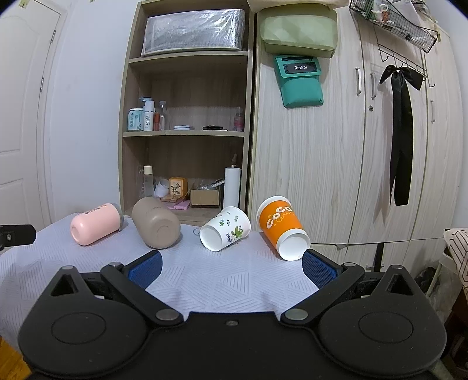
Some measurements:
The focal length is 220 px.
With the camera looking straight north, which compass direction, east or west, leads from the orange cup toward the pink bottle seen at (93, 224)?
west
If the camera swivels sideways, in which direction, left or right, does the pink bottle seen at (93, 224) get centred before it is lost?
left
